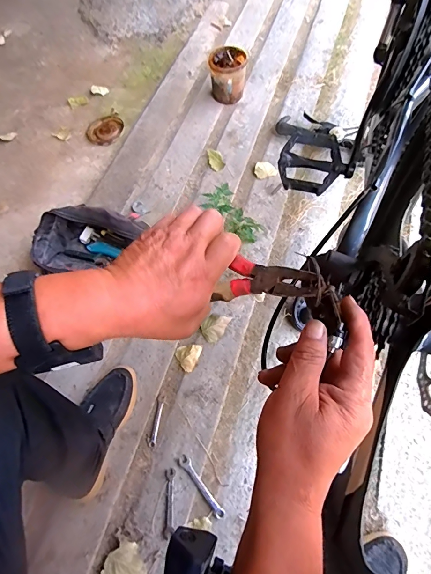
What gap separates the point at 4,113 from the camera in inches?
49.40

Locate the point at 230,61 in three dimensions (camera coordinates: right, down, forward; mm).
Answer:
(47, -726, 1136)

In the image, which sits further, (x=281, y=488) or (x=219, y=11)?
(x=219, y=11)

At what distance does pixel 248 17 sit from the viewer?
1.43 m

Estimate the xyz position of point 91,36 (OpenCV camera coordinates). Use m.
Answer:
(-0.505, -1.022, 1.441)

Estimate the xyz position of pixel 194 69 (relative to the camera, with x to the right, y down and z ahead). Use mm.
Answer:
(-79, -802, 1306)

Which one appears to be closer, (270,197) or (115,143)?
(270,197)

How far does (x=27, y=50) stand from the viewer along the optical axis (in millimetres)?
1427

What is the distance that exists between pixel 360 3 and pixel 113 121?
113.3 centimetres

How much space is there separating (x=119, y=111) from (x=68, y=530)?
1.23 m

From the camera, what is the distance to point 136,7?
1.47 m

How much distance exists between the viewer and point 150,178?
1120 millimetres

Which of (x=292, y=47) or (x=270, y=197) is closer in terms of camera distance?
(x=270, y=197)

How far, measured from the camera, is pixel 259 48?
1.34 meters

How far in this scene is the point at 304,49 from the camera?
1.33 metres

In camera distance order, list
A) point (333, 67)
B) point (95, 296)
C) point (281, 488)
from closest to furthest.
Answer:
1. point (281, 488)
2. point (95, 296)
3. point (333, 67)

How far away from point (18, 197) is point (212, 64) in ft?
2.43

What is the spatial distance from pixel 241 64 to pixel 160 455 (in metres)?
1.15

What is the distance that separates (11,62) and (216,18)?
829 mm

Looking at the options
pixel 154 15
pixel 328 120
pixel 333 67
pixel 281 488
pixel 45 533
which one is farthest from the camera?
pixel 154 15

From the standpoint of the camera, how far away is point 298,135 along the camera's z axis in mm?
485

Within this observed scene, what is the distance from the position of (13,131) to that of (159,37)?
671 millimetres

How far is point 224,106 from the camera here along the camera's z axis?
121.6 centimetres
